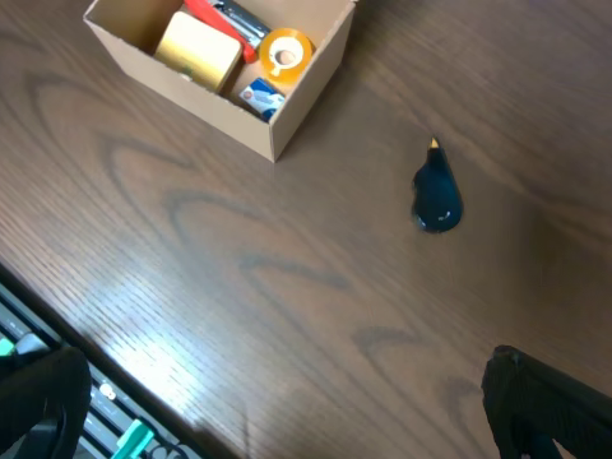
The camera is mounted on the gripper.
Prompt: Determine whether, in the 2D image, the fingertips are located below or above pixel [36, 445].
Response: In the 2D image, the fingertips are above pixel [36, 445].

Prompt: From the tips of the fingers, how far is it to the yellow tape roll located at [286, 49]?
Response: The yellow tape roll located at [286, 49] sits 40.4 cm from the gripper's fingertips.

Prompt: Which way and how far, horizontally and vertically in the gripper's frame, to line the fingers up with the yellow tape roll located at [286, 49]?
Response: To center the yellow tape roll located at [286, 49] on the tool axis, the gripper moves 0.3 cm right and 6.2 cm up.

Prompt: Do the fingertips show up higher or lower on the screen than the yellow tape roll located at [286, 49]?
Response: In the shot, the fingertips appear lower than the yellow tape roll located at [286, 49].

